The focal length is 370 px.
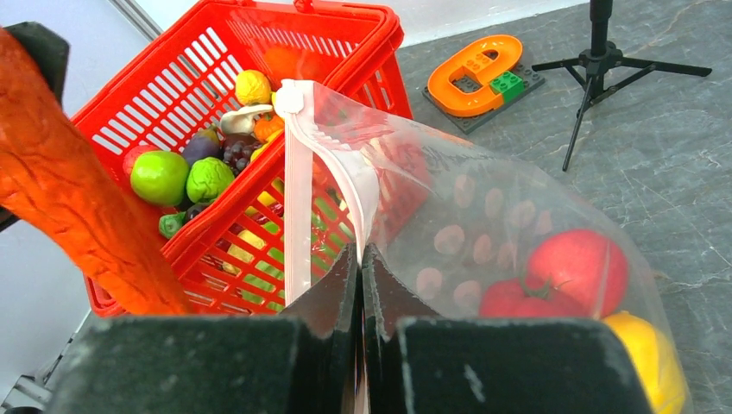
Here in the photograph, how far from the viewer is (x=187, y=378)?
0.099 feet

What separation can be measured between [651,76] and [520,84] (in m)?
0.144

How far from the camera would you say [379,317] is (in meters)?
0.076

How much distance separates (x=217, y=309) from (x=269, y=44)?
377mm

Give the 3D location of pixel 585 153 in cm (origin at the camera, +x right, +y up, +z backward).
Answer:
(25.1, 6.2, -42.1)

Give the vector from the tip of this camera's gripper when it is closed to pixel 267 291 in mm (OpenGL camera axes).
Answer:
(-87, -59, -192)

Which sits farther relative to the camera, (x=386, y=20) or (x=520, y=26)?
(x=520, y=26)

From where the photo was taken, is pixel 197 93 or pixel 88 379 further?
pixel 197 93

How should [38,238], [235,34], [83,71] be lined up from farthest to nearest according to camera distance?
[83,71] > [38,238] > [235,34]

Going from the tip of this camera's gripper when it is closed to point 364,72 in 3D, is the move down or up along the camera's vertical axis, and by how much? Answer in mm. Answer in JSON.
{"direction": "up", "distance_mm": 123}

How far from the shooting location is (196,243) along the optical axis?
0.846 feet

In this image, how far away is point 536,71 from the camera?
514mm

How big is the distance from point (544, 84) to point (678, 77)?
5.53 inches

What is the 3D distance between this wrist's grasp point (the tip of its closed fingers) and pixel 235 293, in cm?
21.0

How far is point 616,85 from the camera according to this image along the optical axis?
428 millimetres

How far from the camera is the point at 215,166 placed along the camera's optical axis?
52.4cm

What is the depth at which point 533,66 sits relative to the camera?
51.5 centimetres

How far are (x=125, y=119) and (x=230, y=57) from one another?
197 millimetres

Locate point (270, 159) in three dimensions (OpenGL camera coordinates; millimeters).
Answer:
(-65, 34, -258)

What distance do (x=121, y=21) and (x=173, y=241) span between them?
2.663 ft

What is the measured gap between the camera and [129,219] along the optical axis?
14.6 centimetres

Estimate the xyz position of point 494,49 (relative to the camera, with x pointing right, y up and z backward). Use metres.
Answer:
(0.189, 0.231, -0.539)

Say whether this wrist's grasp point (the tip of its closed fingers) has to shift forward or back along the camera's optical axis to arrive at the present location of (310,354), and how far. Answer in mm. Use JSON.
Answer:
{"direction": "back", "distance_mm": 110}

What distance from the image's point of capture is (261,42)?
0.534 metres

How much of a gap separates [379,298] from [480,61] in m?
0.530

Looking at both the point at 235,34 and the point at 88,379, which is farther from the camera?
the point at 235,34

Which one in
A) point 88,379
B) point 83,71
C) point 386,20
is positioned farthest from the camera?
point 83,71
